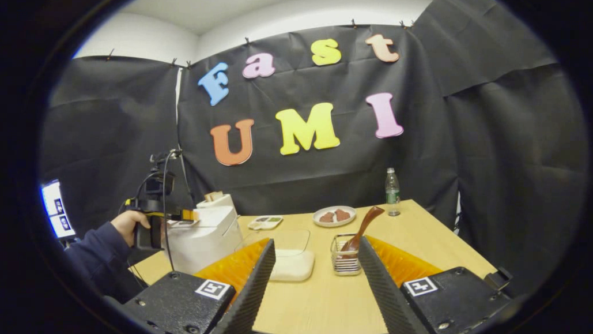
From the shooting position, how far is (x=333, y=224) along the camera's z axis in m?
0.719

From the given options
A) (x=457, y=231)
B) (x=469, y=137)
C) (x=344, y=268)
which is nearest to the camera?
(x=344, y=268)

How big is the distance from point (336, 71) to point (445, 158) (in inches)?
35.43

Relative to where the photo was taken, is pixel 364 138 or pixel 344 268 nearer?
pixel 344 268

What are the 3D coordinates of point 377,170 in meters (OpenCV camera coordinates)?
(0.451, 0.022, 0.961)

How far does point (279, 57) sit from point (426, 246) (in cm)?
136.5

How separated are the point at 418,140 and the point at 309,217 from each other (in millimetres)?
781

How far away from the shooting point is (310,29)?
1.005 m

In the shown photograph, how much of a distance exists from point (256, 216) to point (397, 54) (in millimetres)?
1530

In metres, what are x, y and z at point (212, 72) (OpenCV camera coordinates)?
(-0.617, -0.760, 1.068)

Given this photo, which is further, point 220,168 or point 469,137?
point 220,168

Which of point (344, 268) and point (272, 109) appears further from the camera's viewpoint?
point (272, 109)

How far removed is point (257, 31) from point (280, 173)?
129.9 centimetres

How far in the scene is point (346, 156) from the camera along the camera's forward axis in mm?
998

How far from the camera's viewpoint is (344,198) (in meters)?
1.016

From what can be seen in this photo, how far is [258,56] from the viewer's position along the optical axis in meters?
1.036

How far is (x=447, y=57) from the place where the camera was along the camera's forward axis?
61.2 centimetres

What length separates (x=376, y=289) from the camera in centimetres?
8.3

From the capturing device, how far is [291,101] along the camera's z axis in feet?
3.448

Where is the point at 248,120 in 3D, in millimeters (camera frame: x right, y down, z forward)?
(-299, -317, 1074)

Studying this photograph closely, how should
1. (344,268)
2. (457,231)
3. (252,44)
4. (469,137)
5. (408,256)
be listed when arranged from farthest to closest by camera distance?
(252,44) > (457,231) > (469,137) > (344,268) > (408,256)

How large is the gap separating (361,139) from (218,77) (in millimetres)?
1070

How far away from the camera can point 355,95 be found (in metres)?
0.984
